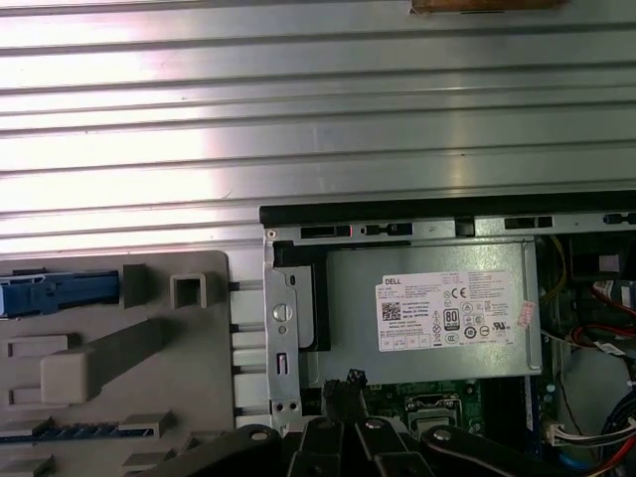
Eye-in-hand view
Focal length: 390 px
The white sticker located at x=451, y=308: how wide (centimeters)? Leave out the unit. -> 4.1
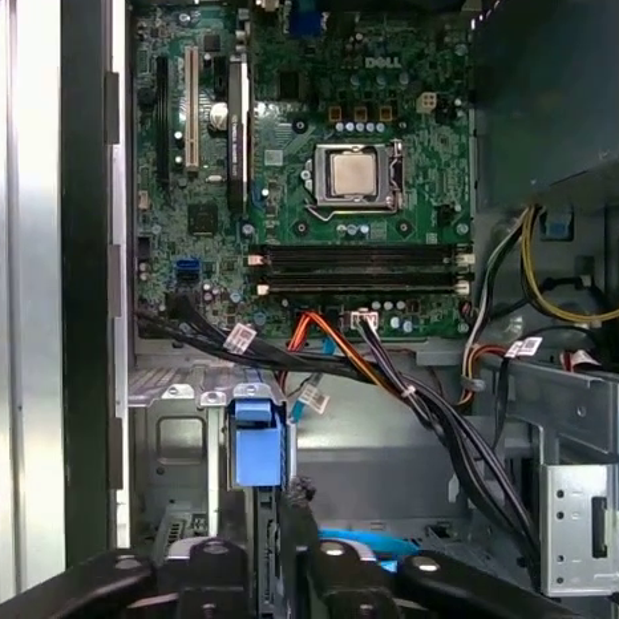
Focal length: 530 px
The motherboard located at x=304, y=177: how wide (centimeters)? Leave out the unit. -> 24.6
